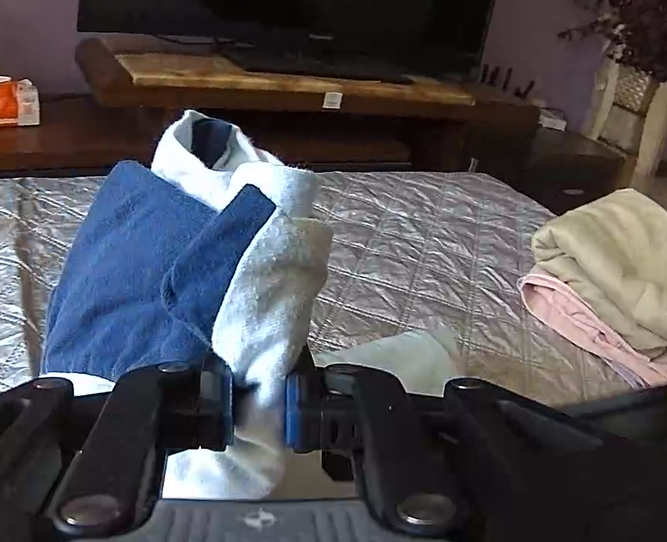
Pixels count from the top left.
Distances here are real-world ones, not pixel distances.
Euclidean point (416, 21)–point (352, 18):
19.7 cm
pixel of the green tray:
no green tray visible
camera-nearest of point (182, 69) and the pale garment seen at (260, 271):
the pale garment seen at (260, 271)
